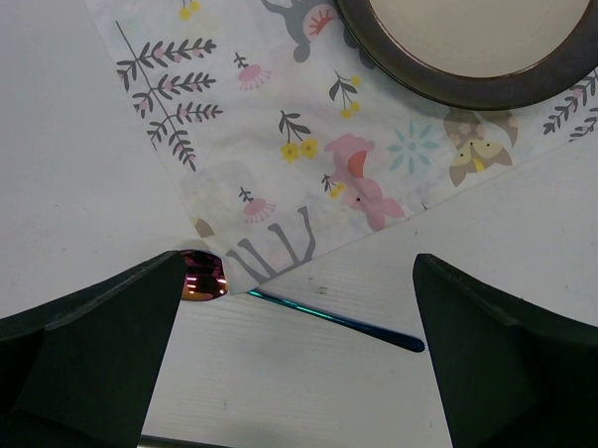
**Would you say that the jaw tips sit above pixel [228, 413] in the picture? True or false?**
true

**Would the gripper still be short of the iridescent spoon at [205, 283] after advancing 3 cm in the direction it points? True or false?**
true

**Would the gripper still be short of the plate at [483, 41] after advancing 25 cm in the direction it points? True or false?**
false

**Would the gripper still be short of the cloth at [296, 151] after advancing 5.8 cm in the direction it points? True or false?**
true

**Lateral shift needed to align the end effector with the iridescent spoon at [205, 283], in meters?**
left 0.072 m

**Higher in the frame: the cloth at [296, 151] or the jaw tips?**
the cloth at [296, 151]

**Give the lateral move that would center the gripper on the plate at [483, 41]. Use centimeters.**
right 13.1 cm

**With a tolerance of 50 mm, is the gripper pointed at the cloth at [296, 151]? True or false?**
false

